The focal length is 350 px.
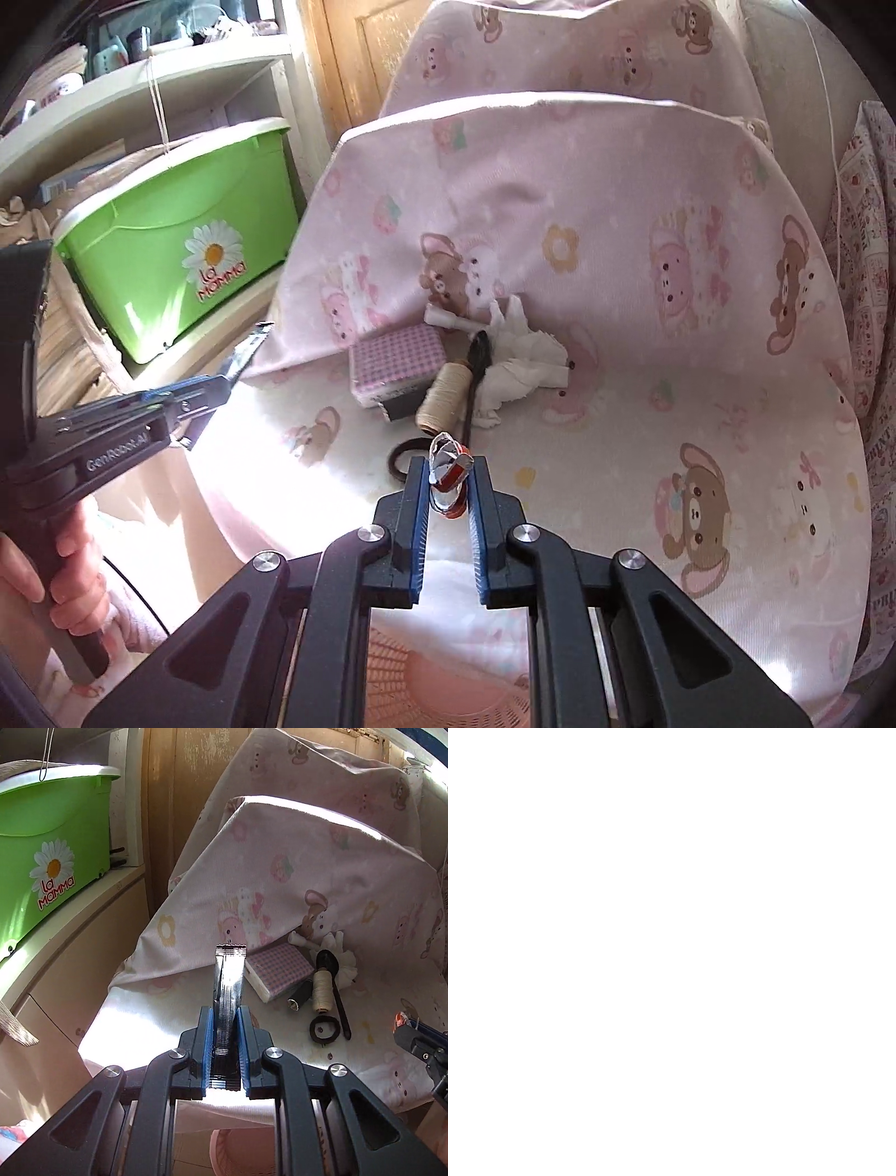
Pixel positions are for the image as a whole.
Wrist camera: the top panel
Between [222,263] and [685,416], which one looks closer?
[685,416]

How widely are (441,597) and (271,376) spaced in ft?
0.897

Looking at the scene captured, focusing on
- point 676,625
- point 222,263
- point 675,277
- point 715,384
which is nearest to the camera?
point 676,625

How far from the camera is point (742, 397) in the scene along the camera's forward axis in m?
0.190

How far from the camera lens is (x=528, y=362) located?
23.5 centimetres

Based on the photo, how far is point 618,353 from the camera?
0.230 metres

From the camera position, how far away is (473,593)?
0.145m

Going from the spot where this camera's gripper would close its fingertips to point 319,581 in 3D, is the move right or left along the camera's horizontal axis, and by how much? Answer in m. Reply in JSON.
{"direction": "left", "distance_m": 0.028}

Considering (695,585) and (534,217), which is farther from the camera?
(534,217)

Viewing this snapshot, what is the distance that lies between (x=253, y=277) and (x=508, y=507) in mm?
596

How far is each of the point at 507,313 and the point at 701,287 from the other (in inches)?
5.58

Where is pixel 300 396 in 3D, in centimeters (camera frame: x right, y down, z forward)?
(-13.0, 1.6, 28.8)

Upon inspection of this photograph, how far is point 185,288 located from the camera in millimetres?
401

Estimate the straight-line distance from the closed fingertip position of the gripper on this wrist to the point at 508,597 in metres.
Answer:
0.065

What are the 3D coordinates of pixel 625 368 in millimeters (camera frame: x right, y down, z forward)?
(133, -7, 232)

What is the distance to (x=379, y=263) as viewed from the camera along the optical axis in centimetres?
25.6

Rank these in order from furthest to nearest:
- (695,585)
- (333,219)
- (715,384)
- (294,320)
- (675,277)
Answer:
(294,320)
(333,219)
(715,384)
(675,277)
(695,585)

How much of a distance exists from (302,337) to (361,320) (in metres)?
0.064

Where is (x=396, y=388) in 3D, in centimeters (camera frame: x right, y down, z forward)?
(-3.7, 0.8, 25.1)

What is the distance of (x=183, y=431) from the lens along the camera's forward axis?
163mm

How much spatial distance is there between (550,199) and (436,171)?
8.0cm

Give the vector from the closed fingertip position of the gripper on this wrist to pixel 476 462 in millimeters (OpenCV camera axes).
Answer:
(9, -7, -11)

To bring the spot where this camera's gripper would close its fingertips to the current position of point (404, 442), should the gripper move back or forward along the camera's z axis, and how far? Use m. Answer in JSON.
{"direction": "forward", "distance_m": 0.089}

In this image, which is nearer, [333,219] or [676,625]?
[676,625]

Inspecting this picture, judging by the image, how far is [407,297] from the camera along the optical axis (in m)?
0.255

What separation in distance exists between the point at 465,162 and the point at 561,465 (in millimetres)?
200

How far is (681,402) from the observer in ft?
0.677
